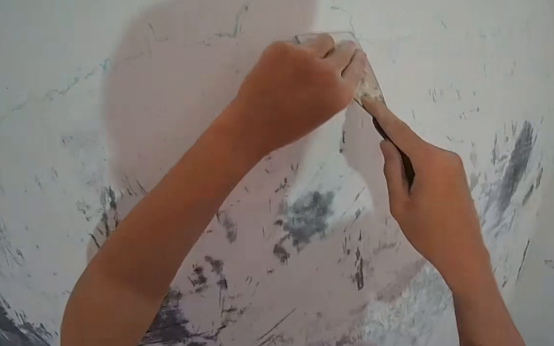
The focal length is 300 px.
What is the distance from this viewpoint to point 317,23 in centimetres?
29.5

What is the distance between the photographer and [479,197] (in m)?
0.534

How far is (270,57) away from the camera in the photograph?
0.714 ft

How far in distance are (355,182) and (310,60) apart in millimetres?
223

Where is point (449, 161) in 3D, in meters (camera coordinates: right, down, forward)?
(0.131, -0.010, 0.203)

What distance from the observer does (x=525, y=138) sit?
0.541 metres

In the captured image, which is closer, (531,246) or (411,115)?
(411,115)

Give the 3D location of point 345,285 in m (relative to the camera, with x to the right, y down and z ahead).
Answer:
(0.111, 0.192, 0.472)

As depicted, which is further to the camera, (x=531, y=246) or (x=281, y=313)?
(x=531, y=246)

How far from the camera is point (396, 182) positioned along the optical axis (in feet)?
0.756

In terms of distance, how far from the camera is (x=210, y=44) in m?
0.274

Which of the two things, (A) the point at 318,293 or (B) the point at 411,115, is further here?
(A) the point at 318,293

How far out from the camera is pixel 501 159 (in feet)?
1.709

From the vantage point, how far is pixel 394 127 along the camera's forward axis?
9.21 inches

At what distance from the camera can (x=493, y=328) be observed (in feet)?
0.611

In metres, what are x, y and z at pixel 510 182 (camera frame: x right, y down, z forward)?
(0.570, 0.024, 0.573)

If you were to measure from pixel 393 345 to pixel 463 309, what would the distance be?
548mm

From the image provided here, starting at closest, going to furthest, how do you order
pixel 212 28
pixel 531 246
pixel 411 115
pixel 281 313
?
1. pixel 212 28
2. pixel 411 115
3. pixel 281 313
4. pixel 531 246

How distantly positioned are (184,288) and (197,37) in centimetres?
29.8

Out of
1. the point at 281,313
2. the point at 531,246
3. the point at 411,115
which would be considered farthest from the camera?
the point at 531,246

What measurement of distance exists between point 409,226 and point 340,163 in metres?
0.166

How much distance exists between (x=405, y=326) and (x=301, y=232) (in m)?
0.452

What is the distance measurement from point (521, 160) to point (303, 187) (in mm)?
602
